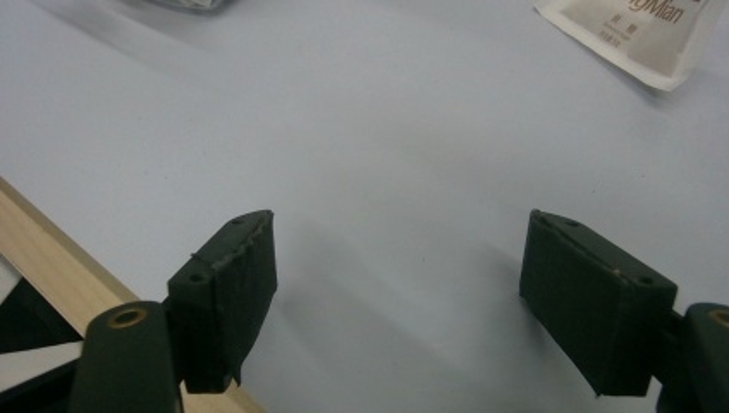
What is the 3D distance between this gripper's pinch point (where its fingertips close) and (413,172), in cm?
2.5

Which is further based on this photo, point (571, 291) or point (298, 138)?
point (298, 138)

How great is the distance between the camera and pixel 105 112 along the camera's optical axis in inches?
5.93

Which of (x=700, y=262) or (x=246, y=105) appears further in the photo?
(x=246, y=105)

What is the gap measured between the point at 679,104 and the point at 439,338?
0.12 m

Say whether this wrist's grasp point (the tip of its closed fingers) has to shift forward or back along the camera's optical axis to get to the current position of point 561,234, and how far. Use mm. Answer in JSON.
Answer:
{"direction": "back", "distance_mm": 35}

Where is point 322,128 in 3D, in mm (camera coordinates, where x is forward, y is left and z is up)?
(140, 15, 29)

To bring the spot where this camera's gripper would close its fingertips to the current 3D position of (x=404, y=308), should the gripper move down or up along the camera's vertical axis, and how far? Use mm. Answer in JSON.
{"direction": "down", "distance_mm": 23}

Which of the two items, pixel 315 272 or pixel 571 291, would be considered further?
pixel 315 272

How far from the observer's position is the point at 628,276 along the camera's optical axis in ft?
0.20

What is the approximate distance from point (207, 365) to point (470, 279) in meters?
0.07

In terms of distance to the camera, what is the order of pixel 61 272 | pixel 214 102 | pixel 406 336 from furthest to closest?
pixel 214 102, pixel 61 272, pixel 406 336

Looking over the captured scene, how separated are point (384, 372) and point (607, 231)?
3.12 inches

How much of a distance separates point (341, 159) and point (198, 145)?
55mm

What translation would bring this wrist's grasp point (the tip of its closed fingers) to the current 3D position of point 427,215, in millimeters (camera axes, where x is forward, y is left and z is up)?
(8, -12, 3)

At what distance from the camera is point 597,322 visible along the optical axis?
2.62 inches

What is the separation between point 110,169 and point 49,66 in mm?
74

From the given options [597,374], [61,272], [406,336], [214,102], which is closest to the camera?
[597,374]

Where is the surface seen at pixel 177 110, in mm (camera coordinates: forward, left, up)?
(149, 74, 38)

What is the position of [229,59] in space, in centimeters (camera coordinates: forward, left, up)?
(16.1, 5.8, 6.3)

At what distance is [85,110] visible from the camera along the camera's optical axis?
0.15 m

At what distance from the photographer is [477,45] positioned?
15.5cm

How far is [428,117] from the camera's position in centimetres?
13.9

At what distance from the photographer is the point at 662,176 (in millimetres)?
122

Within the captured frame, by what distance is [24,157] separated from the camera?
0.14 meters

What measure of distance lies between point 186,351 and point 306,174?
7.6cm

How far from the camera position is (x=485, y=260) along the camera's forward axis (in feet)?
0.37
